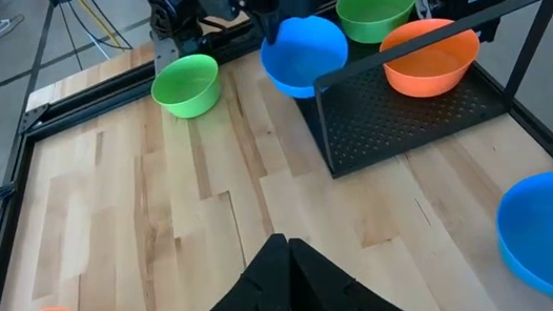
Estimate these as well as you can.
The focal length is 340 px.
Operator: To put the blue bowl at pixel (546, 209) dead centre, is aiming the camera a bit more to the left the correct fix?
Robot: no
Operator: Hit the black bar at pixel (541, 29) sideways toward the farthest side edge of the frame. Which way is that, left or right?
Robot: left
